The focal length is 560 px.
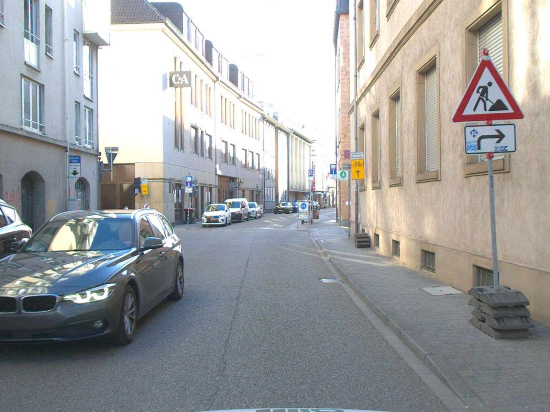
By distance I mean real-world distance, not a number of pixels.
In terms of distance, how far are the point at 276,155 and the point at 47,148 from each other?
61.6 m

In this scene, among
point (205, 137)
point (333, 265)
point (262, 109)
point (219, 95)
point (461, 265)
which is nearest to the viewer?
point (461, 265)

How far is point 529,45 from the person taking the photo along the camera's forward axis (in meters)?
6.51

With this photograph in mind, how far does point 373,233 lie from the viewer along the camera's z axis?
17662mm

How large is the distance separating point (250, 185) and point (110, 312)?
188 ft

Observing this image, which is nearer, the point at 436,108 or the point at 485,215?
the point at 485,215

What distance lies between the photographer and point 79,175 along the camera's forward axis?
19.3m

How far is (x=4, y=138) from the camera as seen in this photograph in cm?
1540

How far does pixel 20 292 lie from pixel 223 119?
47.7m

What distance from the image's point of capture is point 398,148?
14.5m

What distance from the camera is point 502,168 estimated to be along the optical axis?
299 inches

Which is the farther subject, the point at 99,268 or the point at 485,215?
the point at 485,215

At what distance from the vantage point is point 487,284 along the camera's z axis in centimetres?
847

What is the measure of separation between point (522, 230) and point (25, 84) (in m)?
15.1

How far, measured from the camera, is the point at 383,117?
1562cm

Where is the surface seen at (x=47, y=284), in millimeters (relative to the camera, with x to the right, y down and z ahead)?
(-2394, 792, 5831)

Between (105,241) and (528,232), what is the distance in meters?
5.99

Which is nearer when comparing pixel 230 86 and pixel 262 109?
pixel 230 86

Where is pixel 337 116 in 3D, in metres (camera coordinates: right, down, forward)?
(4.48, -6.11, 39.60)

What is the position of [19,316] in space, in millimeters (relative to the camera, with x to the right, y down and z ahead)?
(-2692, 1107, 5839)

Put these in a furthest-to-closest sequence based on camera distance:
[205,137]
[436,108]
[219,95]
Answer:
[219,95]
[205,137]
[436,108]

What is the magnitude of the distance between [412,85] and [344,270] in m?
4.16

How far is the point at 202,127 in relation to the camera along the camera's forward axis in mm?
45434
